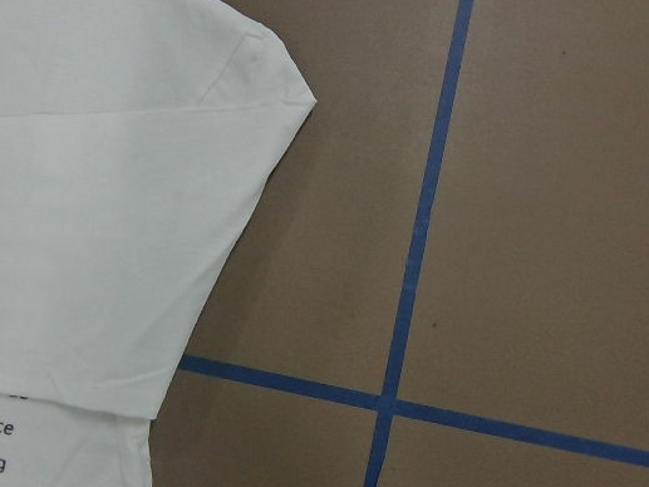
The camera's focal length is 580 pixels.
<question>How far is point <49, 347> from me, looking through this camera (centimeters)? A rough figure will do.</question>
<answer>I'd say 37 centimeters.</answer>
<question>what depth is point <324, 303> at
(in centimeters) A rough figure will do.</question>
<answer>Roughly 39 centimeters.</answer>
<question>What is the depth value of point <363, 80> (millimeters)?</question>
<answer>Point <363, 80> sits about 406 millimeters away.</answer>
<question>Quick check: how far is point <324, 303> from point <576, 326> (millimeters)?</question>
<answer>Approximately 168 millimeters.</answer>
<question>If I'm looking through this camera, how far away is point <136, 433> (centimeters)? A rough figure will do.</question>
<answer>Estimated at 36 centimeters.</answer>
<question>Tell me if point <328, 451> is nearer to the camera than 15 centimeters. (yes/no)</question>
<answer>no</answer>
